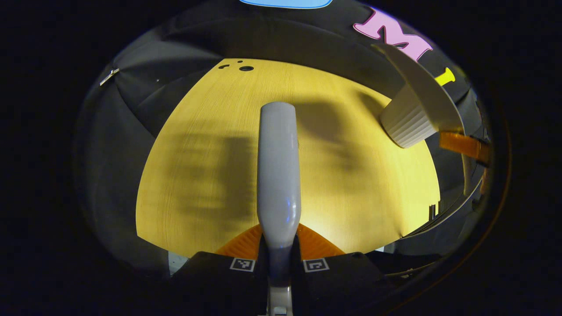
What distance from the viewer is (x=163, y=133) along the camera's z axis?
0.243 meters

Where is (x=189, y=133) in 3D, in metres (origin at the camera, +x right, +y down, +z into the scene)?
(-0.197, -0.068, 0.256)

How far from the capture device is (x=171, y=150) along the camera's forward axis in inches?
9.09

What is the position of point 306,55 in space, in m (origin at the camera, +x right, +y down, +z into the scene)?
(0.108, -0.489, 0.412)

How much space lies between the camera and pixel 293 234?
0.099 meters

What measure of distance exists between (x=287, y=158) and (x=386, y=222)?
1.092ft

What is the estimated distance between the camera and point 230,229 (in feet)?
0.633

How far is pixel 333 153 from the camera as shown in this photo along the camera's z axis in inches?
11.60

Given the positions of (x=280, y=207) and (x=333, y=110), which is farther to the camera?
(x=333, y=110)

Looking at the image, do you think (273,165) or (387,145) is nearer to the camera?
(273,165)

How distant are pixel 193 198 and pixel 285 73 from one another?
507mm

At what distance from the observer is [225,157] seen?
248mm

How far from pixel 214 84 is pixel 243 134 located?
250 millimetres

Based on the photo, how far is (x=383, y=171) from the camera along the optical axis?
30.1 cm

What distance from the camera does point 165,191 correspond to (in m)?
0.193

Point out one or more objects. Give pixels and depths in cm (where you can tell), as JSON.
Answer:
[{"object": "white ribbed garbage bin", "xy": [406, 127]}, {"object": "dustpan", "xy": [426, 94]}, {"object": "black cloth wall", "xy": [272, 39]}, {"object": "yellow desktop", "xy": [206, 131], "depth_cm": 26.5}, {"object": "grey small broom", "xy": [279, 166], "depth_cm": 10.9}]

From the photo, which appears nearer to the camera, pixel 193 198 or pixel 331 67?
pixel 193 198

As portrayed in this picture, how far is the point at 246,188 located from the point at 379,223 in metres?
0.311
